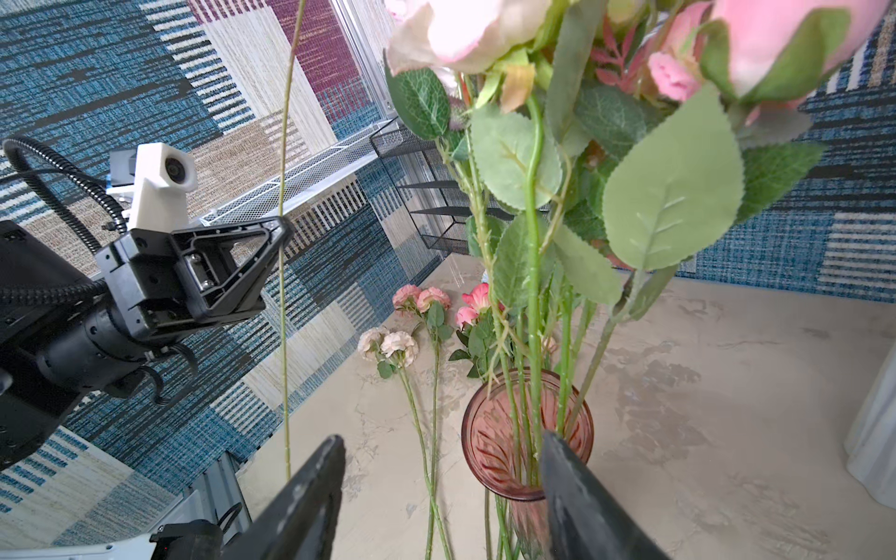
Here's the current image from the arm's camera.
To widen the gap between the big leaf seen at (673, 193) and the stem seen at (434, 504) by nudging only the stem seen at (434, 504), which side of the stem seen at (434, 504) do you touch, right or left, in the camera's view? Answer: Right
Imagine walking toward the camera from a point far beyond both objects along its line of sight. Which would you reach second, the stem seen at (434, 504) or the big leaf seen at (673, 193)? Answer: The big leaf
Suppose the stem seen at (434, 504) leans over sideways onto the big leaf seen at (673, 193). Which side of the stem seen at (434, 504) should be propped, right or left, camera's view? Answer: Right
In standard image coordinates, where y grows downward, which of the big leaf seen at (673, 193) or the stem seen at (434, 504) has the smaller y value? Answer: The big leaf
